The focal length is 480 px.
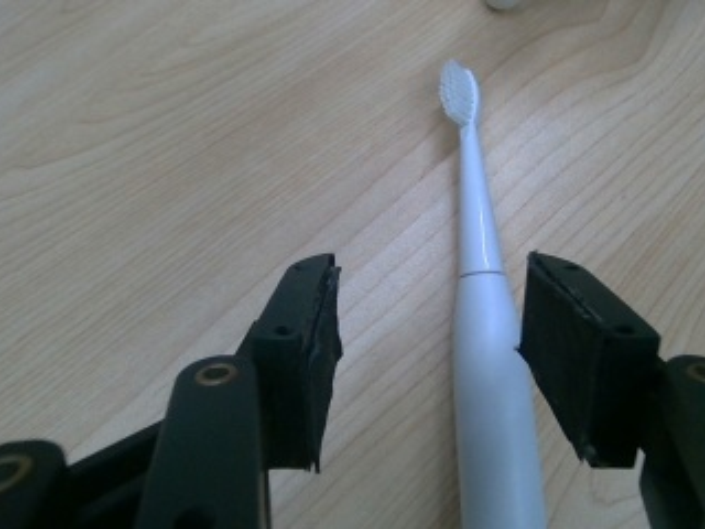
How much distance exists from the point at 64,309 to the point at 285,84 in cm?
11.9

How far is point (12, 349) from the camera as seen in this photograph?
17.5 centimetres

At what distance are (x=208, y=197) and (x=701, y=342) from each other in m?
0.187

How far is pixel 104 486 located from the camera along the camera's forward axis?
65 mm

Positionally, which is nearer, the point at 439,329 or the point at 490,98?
the point at 439,329

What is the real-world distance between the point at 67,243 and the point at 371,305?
0.381ft

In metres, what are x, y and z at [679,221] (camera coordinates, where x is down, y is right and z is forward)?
(-0.016, 0.123, 0.172)

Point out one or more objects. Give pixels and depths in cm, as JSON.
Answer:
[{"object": "toothbrush", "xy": [485, 364], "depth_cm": 14.8}, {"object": "handle", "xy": [492, 406], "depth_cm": 14.3}]

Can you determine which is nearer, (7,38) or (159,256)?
(159,256)

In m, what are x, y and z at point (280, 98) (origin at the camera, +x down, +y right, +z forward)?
(-0.067, -0.028, 0.194)

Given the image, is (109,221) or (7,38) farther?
(7,38)

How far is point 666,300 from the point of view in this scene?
165 mm

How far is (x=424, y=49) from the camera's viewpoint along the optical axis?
0.196 metres

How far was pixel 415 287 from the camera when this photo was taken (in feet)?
0.562

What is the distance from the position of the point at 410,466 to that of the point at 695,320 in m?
0.113

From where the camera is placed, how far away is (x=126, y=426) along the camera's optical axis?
16.6 cm

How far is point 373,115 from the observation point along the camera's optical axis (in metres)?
0.189

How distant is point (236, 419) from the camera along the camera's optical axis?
61 mm
